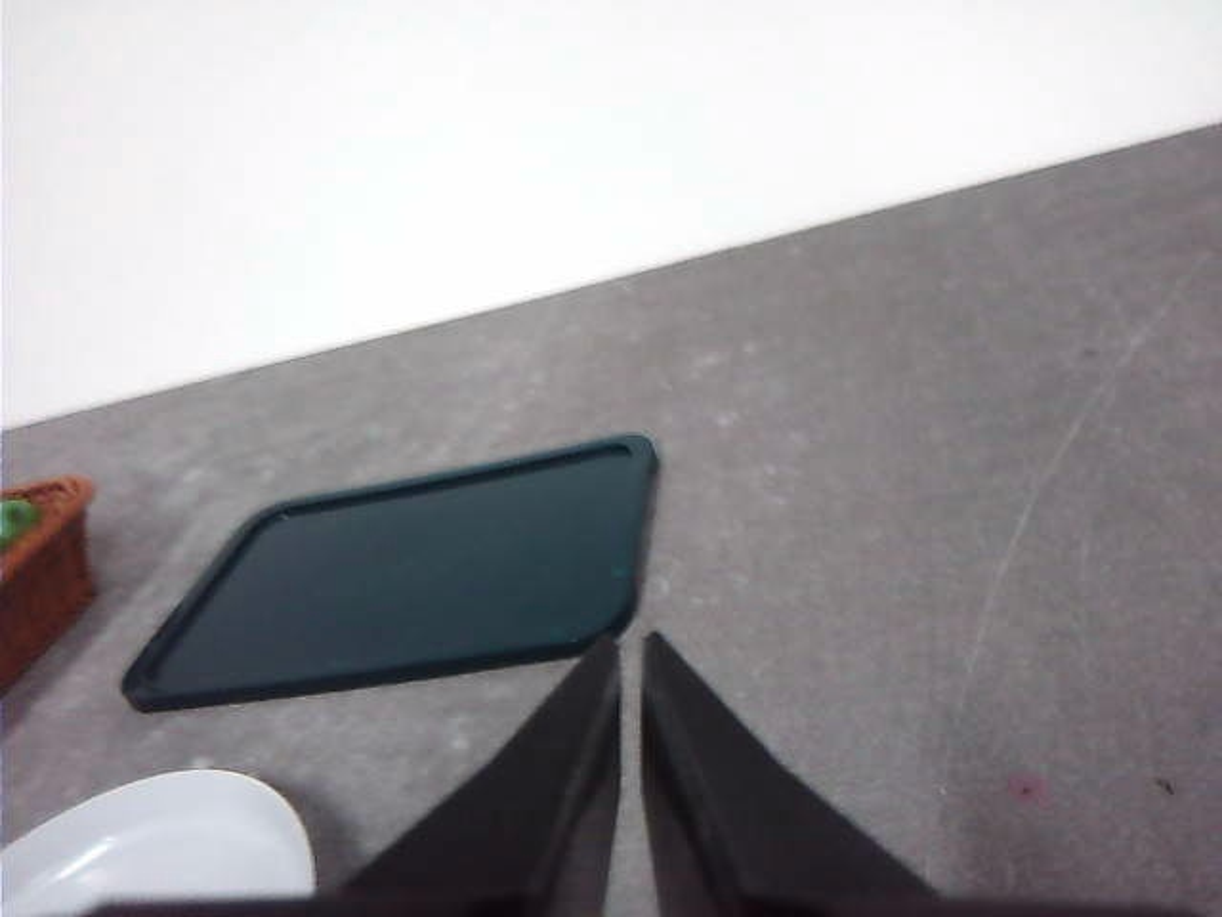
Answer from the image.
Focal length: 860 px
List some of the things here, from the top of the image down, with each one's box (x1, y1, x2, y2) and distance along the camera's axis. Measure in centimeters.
- green object: [124, 436, 657, 711]; 42.2 cm
- brown wicker basket: [0, 476, 94, 693]; 49.1 cm
- green object: [0, 499, 40, 550]; 49.5 cm
- white plate: [0, 770, 315, 917]; 33.4 cm

